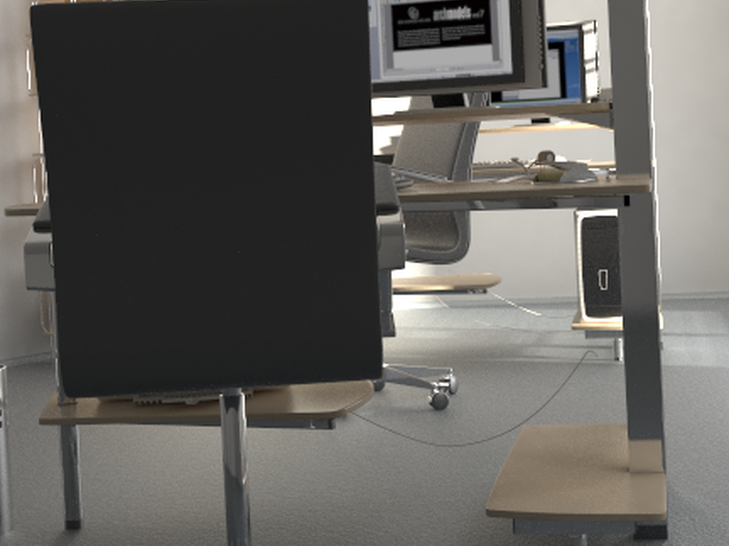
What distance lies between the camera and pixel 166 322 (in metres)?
2.28

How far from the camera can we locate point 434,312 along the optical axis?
7551 millimetres

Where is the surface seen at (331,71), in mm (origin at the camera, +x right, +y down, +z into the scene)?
(-48, -297, 2196)

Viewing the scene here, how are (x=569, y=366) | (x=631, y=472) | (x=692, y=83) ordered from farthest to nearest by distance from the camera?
(x=692, y=83) → (x=569, y=366) → (x=631, y=472)

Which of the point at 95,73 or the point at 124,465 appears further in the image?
the point at 124,465

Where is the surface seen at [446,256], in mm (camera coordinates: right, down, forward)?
(259, -51, 4716)

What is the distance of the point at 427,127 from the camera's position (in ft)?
16.3

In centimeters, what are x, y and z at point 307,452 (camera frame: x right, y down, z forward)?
(-15, 49, 415)

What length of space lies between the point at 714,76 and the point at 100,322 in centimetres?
570

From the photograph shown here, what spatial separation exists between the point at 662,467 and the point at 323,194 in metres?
1.13

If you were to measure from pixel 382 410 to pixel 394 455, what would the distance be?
72cm

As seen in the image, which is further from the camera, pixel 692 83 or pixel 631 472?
pixel 692 83

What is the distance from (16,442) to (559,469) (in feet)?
6.75

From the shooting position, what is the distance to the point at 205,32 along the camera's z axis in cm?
217

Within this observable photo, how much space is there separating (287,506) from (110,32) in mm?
1637

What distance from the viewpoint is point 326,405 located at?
126 inches

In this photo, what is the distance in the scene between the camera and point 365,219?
2272 mm

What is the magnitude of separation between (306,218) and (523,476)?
1019 mm

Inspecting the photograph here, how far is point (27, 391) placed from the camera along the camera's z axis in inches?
220

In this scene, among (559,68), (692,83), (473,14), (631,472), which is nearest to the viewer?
(631,472)

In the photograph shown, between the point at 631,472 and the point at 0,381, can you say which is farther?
the point at 0,381

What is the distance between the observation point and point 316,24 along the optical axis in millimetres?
2170

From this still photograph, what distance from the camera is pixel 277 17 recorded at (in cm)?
216
